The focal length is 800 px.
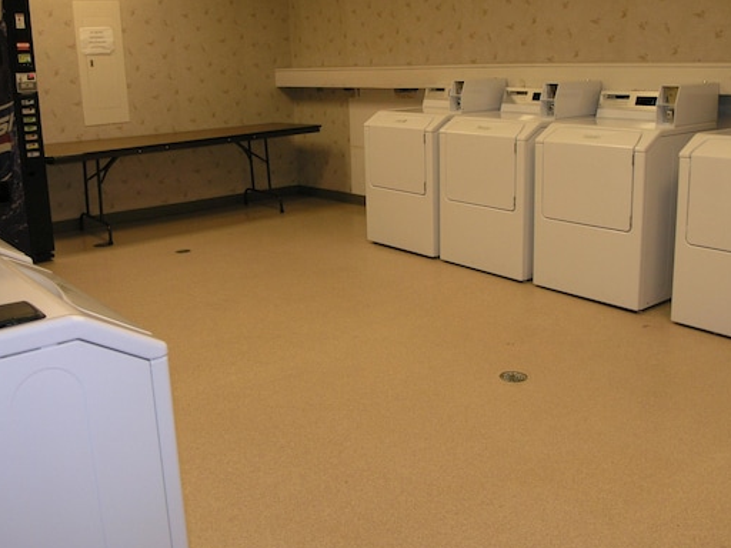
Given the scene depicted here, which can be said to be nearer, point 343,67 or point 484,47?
point 484,47

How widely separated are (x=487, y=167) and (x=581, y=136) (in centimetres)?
67

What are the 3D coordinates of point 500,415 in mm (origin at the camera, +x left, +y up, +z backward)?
(-526, -553, -3150)

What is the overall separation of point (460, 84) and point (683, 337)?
2.52 meters

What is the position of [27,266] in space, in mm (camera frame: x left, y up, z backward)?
(900, 21, -2153)

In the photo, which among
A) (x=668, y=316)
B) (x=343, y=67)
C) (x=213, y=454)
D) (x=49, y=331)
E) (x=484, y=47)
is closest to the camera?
(x=49, y=331)

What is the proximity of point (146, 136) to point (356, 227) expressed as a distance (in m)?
1.99

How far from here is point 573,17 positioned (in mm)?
5264

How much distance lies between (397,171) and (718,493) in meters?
3.43

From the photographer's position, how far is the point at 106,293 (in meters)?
4.91

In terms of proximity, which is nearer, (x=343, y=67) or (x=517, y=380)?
(x=517, y=380)

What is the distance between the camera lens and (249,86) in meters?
7.52

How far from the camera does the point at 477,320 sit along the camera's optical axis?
166 inches

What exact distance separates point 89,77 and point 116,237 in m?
1.34

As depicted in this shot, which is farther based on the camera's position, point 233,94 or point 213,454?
point 233,94

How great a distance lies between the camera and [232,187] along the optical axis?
25.0 feet

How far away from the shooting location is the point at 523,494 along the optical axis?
2.61 m

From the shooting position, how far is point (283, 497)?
2.64m

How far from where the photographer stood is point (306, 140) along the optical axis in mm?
7885

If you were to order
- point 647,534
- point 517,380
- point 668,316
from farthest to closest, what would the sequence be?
1. point 668,316
2. point 517,380
3. point 647,534

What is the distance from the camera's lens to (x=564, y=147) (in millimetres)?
4431

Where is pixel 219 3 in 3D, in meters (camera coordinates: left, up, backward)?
(1.31, 2.43, -7.15)

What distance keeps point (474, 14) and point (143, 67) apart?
2.85 m
